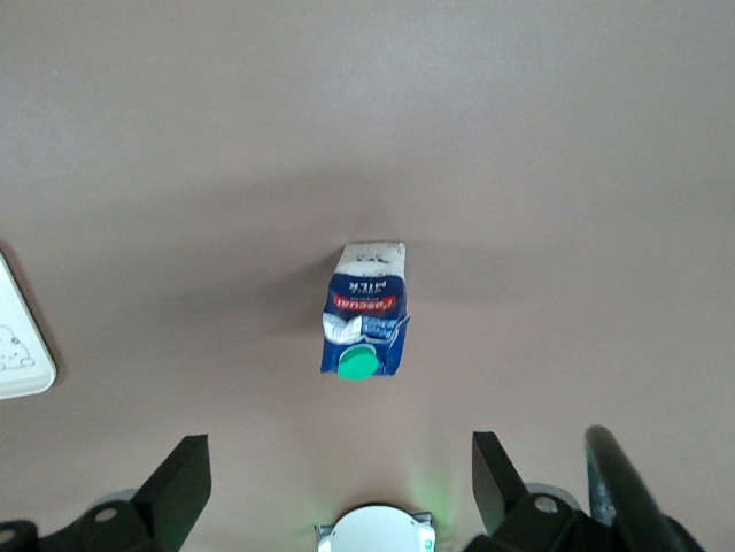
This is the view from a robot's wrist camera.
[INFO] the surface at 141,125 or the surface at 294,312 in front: surface at 141,125
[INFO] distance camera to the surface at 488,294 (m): 0.565
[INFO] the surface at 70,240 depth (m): 0.530
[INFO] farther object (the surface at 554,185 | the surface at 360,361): surface at 554,185
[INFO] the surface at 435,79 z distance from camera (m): 0.476
